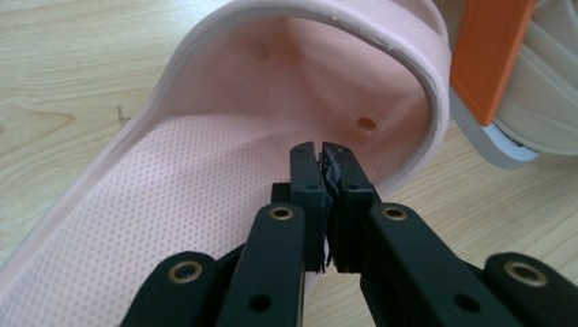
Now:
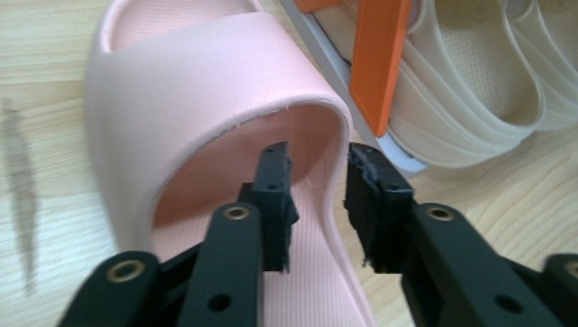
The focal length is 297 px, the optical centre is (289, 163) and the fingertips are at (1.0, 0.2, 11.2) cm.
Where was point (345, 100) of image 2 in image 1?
[446, 85]
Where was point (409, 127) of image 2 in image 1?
[524, 113]
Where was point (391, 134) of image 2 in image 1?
[497, 122]
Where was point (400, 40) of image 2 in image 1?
[529, 14]
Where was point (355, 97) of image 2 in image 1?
[456, 85]
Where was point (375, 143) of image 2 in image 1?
[481, 132]
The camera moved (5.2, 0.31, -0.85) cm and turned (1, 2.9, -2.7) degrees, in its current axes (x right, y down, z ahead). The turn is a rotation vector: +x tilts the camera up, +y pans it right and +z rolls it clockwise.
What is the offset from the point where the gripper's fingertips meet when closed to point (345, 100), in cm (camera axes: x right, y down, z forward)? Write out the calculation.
Same point in image 1: (446, 85)
Lens distortion: small
With the camera's turn undone = (446, 85) rotated by (-1, -2.9, 2.7) degrees = (430, 99)
Disparity in x = 430 - 345 = 85 px
Pixels from centre = 430 - 289 = 141 px
Depth = (focal length * move right - pixels from centre * move ahead) / disparity = (297 * 5.2 - 141 * (-0.85)) / 85 = (1544.4 - (-119.85)) / 85 = 1664.25 / 85 = 19.6 cm
Right of the camera = (x - centre x) * depth / focal length = (345 - 289) * 19.6 / 297 = 3.7 cm
Down from the camera = (y - centre y) * depth / focal length = (100 - 163) * 19.6 / 297 = -4.2 cm
From the fingertips = (right, down, depth) - fingertips = (3.7, -4.2, 19.6) - (1.0, 0.2, 11.2) = (2.7, -4.4, 8.4) cm
Between the fingers? no
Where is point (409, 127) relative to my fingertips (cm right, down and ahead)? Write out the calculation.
Same point in image 1: (524, 113)
Lens distortion: small
With the camera's turn undone = (524, 113) rotated by (-1, -2.9, 2.7) degrees = (502, 130)
Disparity in x = 502 - 409 = 93 px
Pixels from centre = 502 - 289 = 213 px
Depth = (focal length * move right - pixels from centre * move ahead) / disparity = (297 * 5.2 - 213 * (-0.85)) / 93 = (1544.4 - (-181.05)) / 93 = 1725.45 / 93 = 18.6 cm
Right of the camera = (x - centre x) * depth / focal length = (409 - 289) * 18.6 / 297 = 7.5 cm
Down from the camera = (y - centre y) * depth / focal length = (127 - 163) * 18.6 / 297 = -2.3 cm
From the fingertips = (right, down, depth) - fingertips = (7.5, -2.3, 18.6) - (1.0, 0.2, 11.2) = (6.5, -2.5, 7.4) cm
Between the fingers? no
